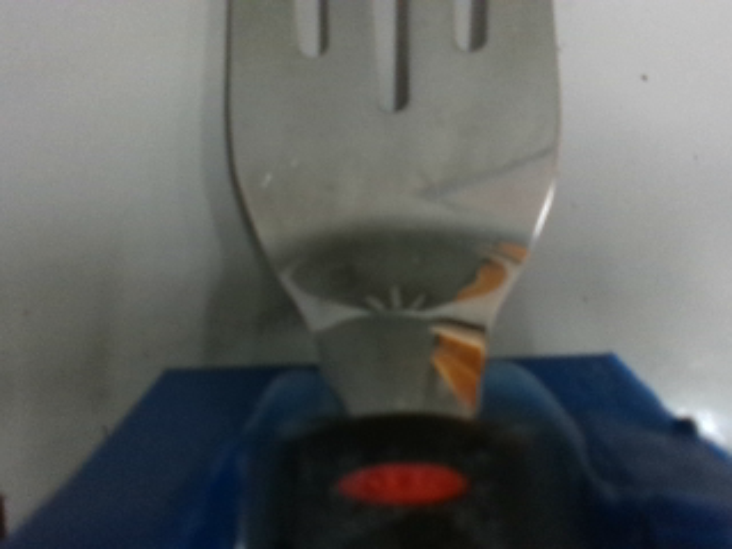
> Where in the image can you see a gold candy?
I can't tell, because I don't see any gold candy.
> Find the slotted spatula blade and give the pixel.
x=390, y=161
